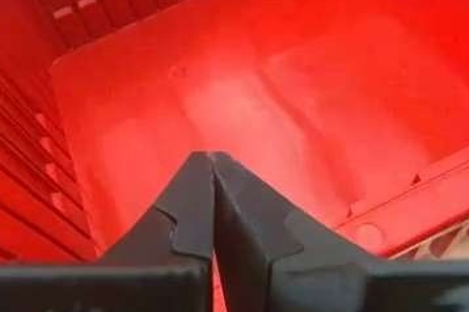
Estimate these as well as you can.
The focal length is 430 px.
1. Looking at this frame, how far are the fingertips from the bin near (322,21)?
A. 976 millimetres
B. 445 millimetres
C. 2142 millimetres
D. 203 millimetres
B. 445 millimetres
